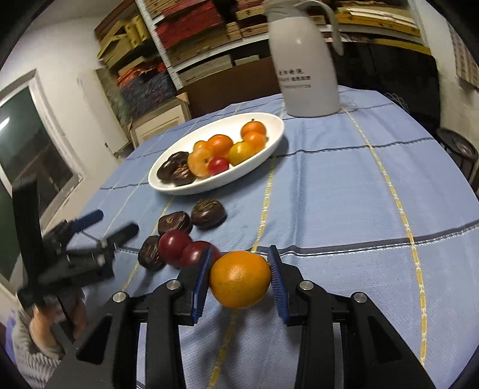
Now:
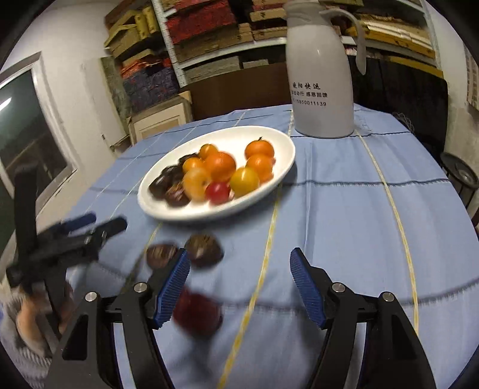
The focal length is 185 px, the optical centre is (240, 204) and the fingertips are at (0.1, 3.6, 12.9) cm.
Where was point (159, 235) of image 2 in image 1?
[170, 210]
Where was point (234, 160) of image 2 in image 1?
[231, 140]
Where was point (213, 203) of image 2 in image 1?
[215, 174]
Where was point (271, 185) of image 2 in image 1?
[265, 153]
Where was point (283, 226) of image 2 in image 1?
[278, 186]
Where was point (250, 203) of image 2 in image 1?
[247, 171]
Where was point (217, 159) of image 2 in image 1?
[216, 140]
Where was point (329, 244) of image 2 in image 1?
[320, 196]
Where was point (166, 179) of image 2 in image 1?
[173, 163]
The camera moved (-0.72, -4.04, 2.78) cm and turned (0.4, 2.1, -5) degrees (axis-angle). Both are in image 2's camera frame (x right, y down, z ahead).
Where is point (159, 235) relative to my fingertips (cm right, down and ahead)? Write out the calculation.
Match in image 1: (170, 210)
Lens distortion: too large to triangulate
Estimated depth ≈ 23.4 cm
Right of the camera ≈ -11.2 cm
Down from the camera ≈ 4.3 cm
From the fingertips = (right, down, depth) − fingertips = (-11.2, 4.3, 23.4) − (0.1, 3.6, 12.9) = (-11.3, 0.7, 10.5) cm
Between the fingers? no
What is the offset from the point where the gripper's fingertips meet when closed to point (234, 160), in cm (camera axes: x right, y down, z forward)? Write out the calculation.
Match in image 1: (231, 140)
Lens distortion: too large to triangulate
Estimated depth ≈ 26.0 cm
Right of the camera = (x − centre x) × depth ÷ focal length = (234 − 240) × 26.0 ÷ 185 = -0.8 cm
Down from the camera = (y − centre y) × depth ÷ focal length = (160 − 204) × 26.0 ÷ 185 = -6.2 cm
From the fingertips = (right, down, depth) − fingertips = (-0.8, -6.2, 26.0) − (0.1, 3.6, 12.9) = (-0.9, -9.8, 13.1) cm
Between the fingers? no
